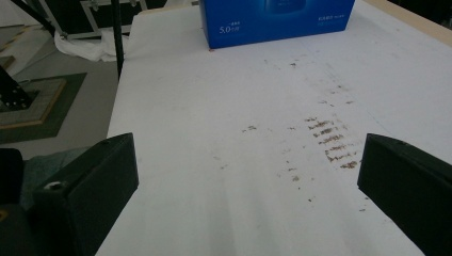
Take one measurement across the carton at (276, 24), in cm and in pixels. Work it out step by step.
Physical size ~ 24.9 cm
Opposite edges: (203, 24), (346, 24)
Size in pixels = 346 - 203 = 143 px
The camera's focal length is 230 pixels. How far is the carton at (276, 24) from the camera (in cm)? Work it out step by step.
Depth = focal length * physical size / size in pixels = 230 * 24.9 / 143 = 40.0 cm
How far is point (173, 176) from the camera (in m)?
0.221
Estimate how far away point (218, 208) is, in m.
0.196
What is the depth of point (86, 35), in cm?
177.6
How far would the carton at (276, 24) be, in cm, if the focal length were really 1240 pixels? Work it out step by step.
Depth = focal length * physical size / size in pixels = 1240 * 24.9 / 143 = 215.9 cm
